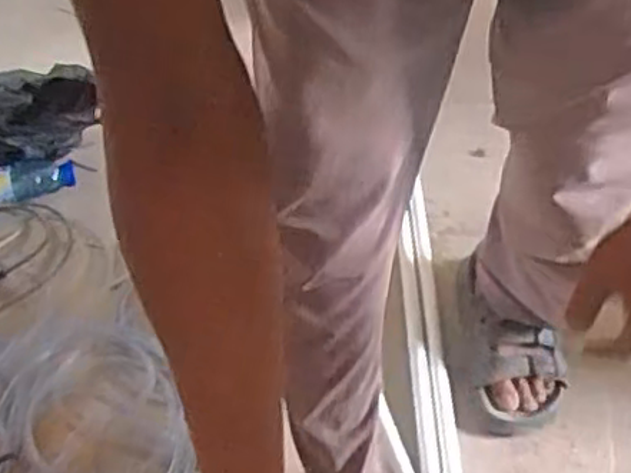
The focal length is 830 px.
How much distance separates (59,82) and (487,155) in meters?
0.71

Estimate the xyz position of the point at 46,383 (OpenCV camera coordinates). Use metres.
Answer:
(-0.349, 0.193, 1.038)

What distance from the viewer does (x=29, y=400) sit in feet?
3.33

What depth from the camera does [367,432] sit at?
2.633 ft

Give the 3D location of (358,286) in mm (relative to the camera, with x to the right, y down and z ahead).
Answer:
(33, 41, 699)

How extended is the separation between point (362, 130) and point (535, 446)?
581 millimetres

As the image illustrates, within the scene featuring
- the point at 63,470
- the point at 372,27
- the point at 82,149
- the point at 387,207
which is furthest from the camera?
the point at 82,149

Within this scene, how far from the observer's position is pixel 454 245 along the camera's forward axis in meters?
1.29

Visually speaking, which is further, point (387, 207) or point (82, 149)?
point (82, 149)

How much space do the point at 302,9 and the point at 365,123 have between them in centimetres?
9.3

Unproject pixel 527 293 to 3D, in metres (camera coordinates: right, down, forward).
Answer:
(0.231, 0.064, 0.983)

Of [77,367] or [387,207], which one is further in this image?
[77,367]

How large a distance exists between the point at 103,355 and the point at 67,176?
37.6 cm

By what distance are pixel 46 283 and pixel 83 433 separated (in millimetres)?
275

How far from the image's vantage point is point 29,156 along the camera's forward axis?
129.7 centimetres

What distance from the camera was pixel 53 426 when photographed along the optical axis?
993 millimetres

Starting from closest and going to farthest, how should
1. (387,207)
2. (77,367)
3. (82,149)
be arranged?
(387,207)
(77,367)
(82,149)

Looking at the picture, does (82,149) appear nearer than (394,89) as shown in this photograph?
No

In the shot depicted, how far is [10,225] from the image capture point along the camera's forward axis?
1.25m

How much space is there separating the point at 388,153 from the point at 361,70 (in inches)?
2.93

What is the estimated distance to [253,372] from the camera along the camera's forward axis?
16.79 inches

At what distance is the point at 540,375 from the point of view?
1.06 meters

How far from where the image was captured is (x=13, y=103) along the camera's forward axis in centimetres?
127.9
